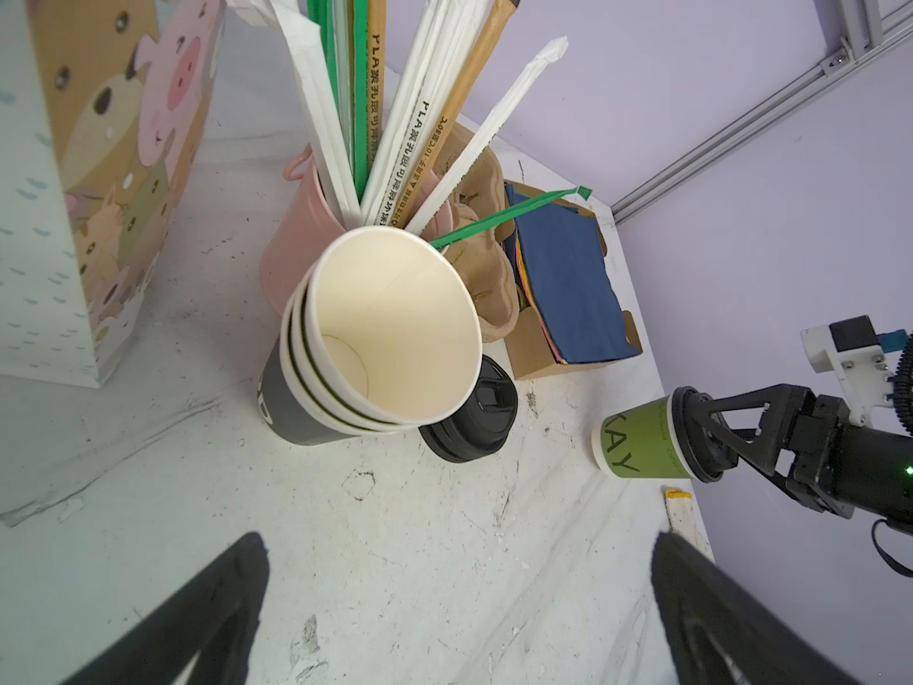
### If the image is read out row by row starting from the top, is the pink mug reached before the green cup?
Yes.

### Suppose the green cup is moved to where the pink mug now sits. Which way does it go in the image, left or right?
Left.

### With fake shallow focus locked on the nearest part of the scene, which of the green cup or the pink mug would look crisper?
The pink mug.

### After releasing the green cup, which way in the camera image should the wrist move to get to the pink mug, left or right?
Left.

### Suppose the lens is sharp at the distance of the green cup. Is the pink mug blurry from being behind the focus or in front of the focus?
In front of the focus.

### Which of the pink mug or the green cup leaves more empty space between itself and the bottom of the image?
The pink mug.

